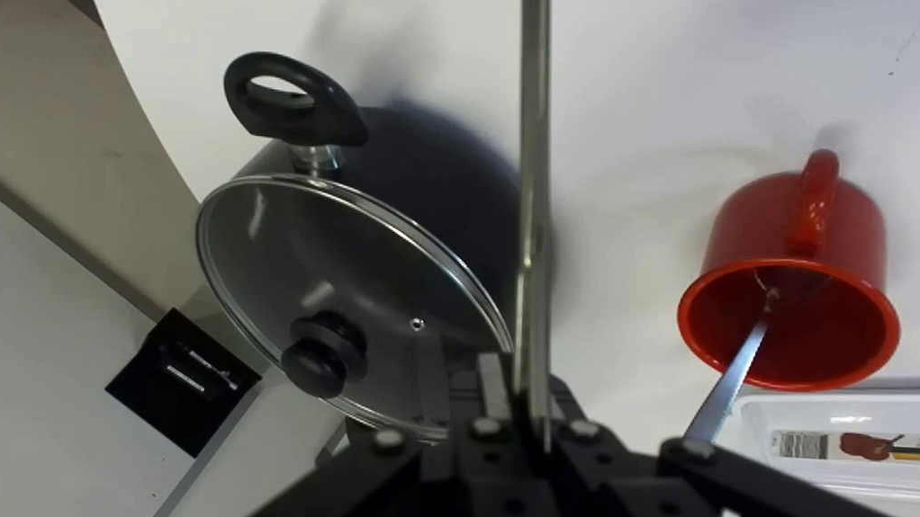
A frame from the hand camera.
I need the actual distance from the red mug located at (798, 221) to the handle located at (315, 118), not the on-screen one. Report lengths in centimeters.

23.1 cm

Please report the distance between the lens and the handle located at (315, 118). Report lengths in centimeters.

33.0 cm

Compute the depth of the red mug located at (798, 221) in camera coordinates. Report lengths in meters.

0.299 m

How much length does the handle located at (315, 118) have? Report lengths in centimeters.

7.6 cm

